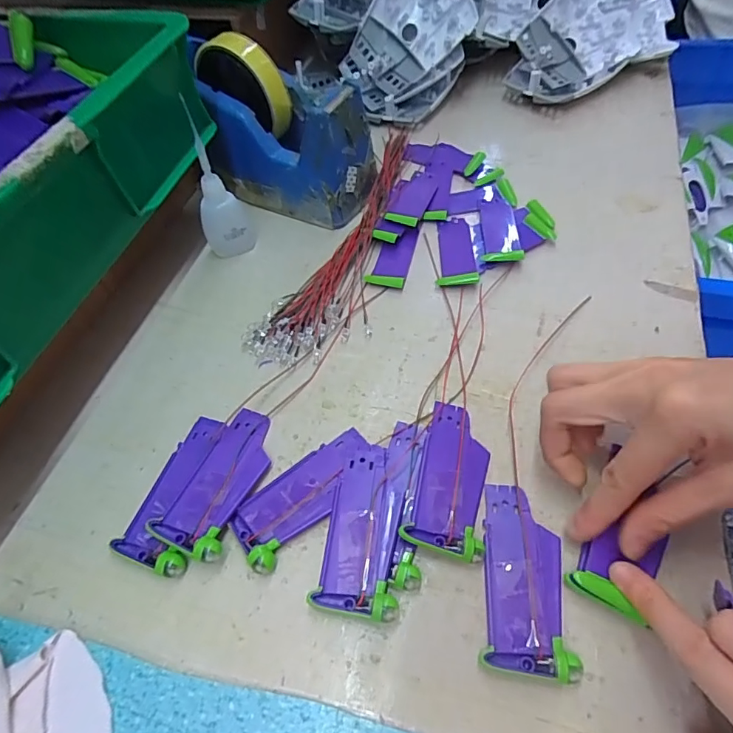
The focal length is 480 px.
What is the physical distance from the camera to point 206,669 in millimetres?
230

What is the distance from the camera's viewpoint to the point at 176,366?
13.12 inches

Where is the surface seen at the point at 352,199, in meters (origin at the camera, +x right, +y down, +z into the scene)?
(-0.011, -0.140, 0.400)

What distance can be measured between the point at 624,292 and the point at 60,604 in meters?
0.40

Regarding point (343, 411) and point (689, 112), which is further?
point (689, 112)

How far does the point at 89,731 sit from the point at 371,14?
0.58m

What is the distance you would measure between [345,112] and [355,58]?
0.17 m

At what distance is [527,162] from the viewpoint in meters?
0.44

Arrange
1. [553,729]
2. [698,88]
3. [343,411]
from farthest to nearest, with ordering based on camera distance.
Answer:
[698,88] > [343,411] > [553,729]

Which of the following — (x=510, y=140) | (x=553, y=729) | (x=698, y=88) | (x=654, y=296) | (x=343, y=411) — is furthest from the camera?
(x=698, y=88)

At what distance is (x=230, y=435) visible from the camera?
0.30 meters

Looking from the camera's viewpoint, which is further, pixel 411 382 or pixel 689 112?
pixel 689 112

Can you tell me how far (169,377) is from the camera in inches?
12.92

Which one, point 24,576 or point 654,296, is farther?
point 654,296

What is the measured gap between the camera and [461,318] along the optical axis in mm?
343

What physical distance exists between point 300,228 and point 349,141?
0.08 metres

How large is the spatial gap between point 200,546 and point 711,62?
82.9cm

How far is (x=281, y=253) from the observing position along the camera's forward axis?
397 mm

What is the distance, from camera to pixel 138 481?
0.29 meters

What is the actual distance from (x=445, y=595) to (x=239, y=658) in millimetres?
105

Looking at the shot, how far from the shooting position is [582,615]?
9.25 inches

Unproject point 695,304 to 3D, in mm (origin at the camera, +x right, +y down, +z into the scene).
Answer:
(231, -43, 335)

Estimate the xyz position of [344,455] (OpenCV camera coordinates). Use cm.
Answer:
(-1.3, 5.2, 28.1)
